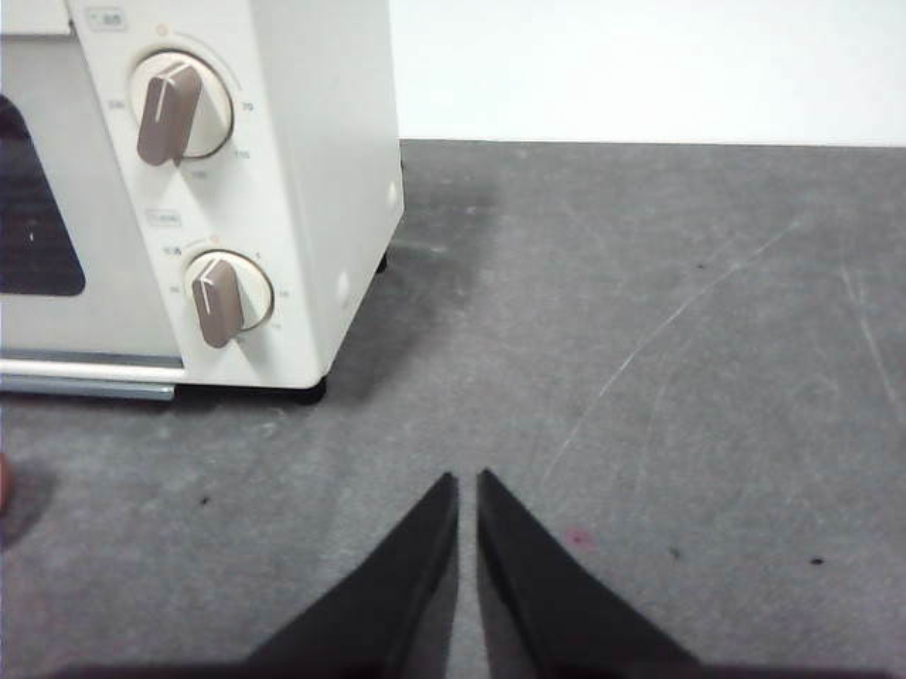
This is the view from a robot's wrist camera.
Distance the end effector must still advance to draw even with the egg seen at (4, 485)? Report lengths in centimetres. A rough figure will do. 12
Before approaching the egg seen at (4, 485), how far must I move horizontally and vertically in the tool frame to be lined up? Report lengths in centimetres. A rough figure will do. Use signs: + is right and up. (-19, -8)
